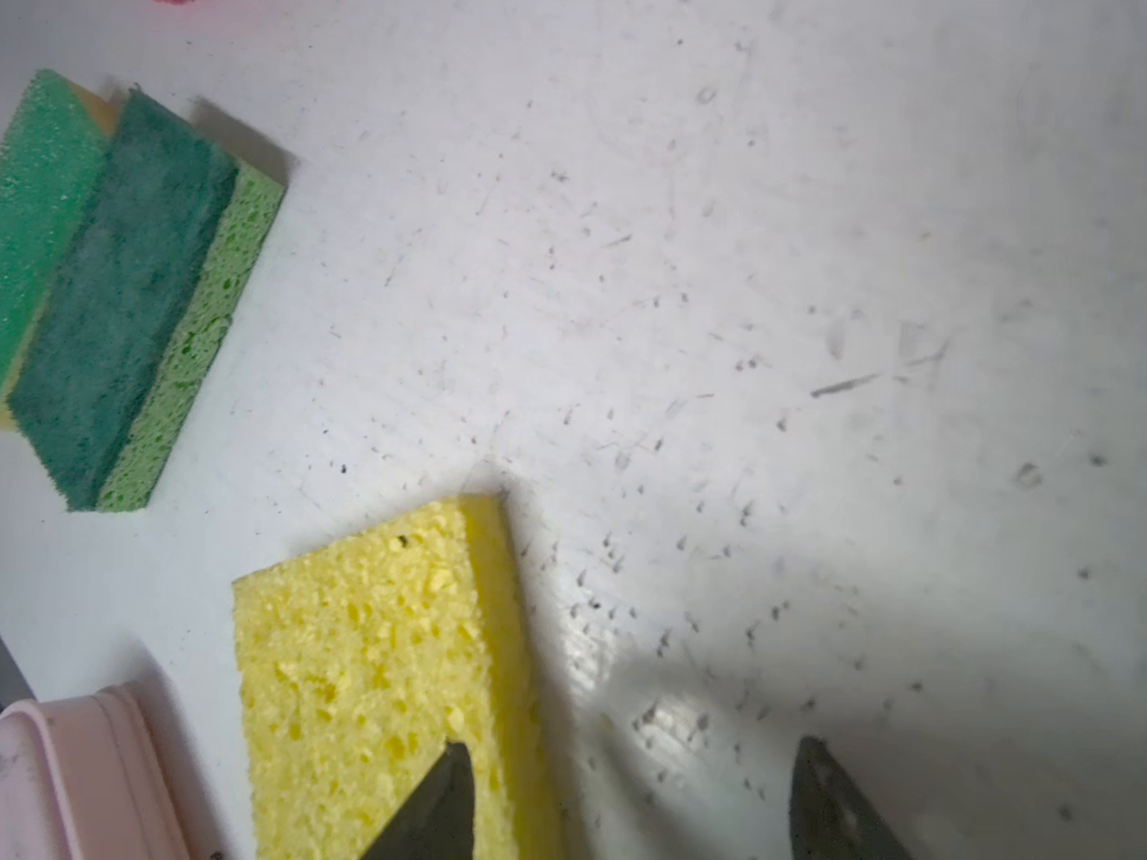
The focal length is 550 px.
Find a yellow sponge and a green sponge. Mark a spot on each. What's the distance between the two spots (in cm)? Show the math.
Yellow sponge: at (381, 629), depth ≈ 11.9 cm
Green sponge: at (134, 263), depth ≈ 17.2 cm
Difference in the image plane ≈ 13.6 cm
Depth difference = 17.2 - 11.9 = 5.3 cm
Straight-line distance = √(difference in the image plane² + depth difference²) = √(13.6² + 5.3²) = 14.6 cm
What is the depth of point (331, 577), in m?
0.13
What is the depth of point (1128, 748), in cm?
7.6
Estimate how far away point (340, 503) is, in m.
0.15
